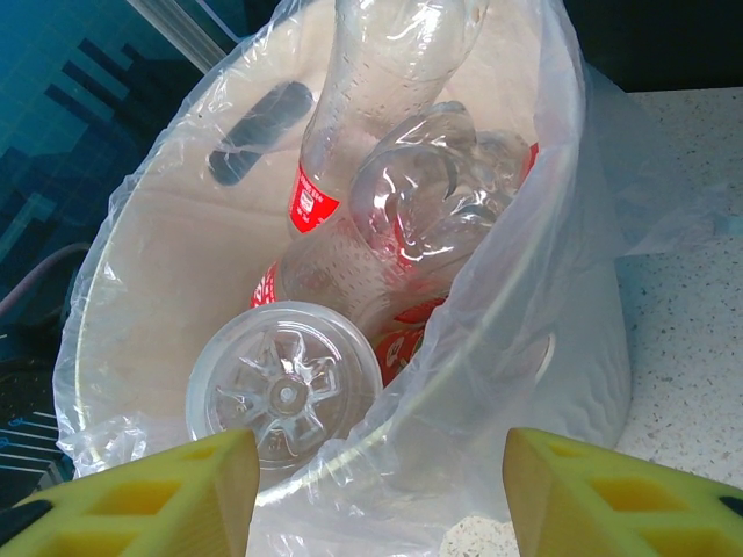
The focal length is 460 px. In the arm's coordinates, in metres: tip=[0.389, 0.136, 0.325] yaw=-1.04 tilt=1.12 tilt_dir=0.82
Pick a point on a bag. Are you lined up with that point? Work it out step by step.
Bag: at (462, 391)
Going straight down, the gripper lands at: (438, 474)
Gap right in the picture ≈ 0.012 m
Gap up in the picture ≈ 0.017 m
Picture right, in the arm's axes = (cos(yaw), sin(yaw)) = (cos(-1.04), sin(-1.04)) = (0.506, -0.862)
Picture up, in the arm's axes = (-sin(yaw), cos(yaw)) = (0.862, 0.506)
Move = gap right × picture right + gap up × picture up = 0.012 × (0.506, -0.862) + 0.017 × (0.862, 0.506) = (0.021, -0.002) m
Goal = tip + move = (0.389, 0.136) + (0.021, -0.002) = (0.410, 0.134) m
Length of the move = √(0.021² + (-0.002)²) = 0.021 m
Lined up (within 0.02 m)? 0.021 ≥ 0.02, so no
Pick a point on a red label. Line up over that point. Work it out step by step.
Red label: at (310, 205)
Going straight down, the gripper lands at: (438, 474)
Gap right in the picture ≈ -0.084 m
Gap up in the picture ≈ 0.162 m
Picture right, in the arm's axes = (cos(yaw), sin(yaw)) = (cos(-1.04), sin(-1.04)) = (0.506, -0.862)
Picture up, in the arm's axes = (-sin(yaw), cos(yaw)) = (0.862, 0.506)
Move = gap right × picture right + gap up × picture up = -0.084 × (0.506, -0.862) + 0.162 × (0.862, 0.506) = (0.097, 0.154) m
Goal = tip + move = (0.389, 0.136) + (0.097, 0.154) = (0.486, 0.290) m
Length of the move = √(0.097² + 0.154²) = 0.182 m
Lined up to begin with (within 0.02 m)? 0.182 ≥ 0.02, so no
